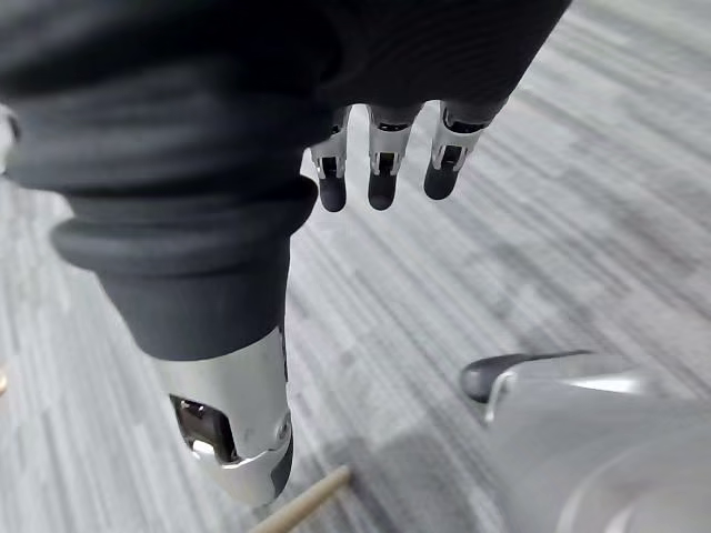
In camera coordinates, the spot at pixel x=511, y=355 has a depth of 50.8 centimetres.
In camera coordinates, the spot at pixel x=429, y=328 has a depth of 56.4 centimetres.
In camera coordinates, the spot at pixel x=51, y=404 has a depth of 88.5 centimetres.
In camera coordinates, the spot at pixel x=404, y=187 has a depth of 65.6 centimetres.
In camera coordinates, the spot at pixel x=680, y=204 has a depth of 48.8 centimetres.
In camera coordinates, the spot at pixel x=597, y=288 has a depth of 49.8 centimetres.
